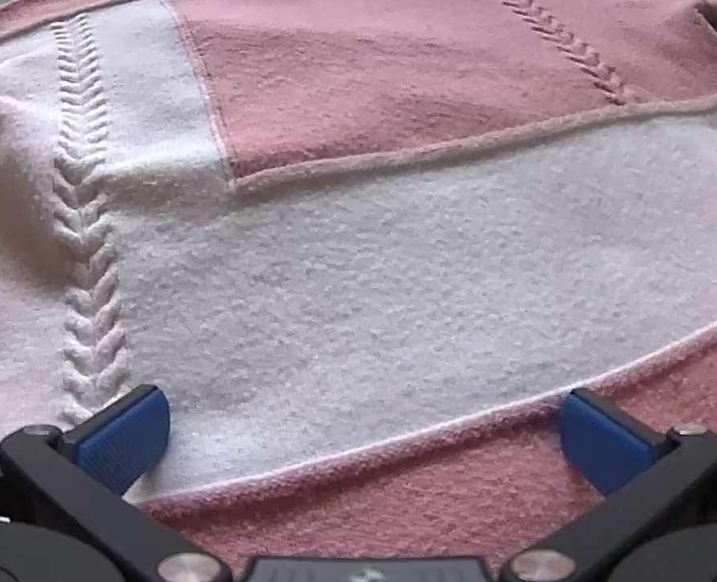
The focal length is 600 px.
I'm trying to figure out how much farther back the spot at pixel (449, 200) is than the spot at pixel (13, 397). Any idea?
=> Roughly 5.1cm.
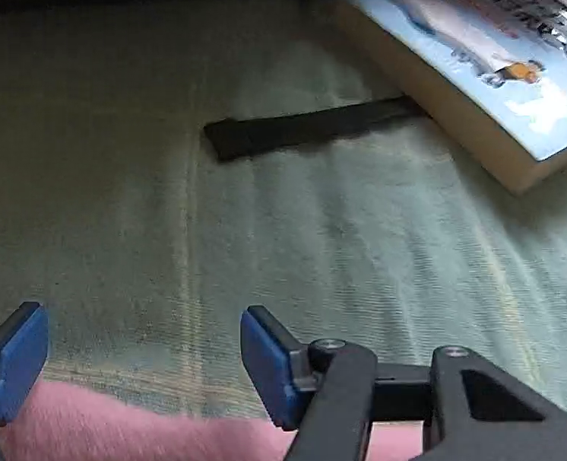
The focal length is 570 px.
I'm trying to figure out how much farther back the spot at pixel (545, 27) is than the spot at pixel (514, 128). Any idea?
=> Roughly 12.1cm.
